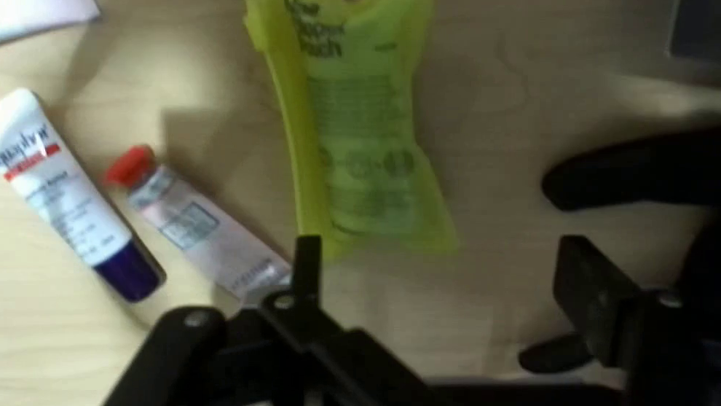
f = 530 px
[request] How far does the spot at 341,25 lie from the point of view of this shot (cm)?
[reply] The spot at 341,25 sits about 16.3 cm away.
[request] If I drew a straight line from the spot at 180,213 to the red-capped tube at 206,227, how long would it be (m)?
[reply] It's about 0.011 m.
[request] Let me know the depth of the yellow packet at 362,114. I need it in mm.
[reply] Around 176 mm.
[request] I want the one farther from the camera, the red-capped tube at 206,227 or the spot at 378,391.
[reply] The red-capped tube at 206,227 is the more distant one.
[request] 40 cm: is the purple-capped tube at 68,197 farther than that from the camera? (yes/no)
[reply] no
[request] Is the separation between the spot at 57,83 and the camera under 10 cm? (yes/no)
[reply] no
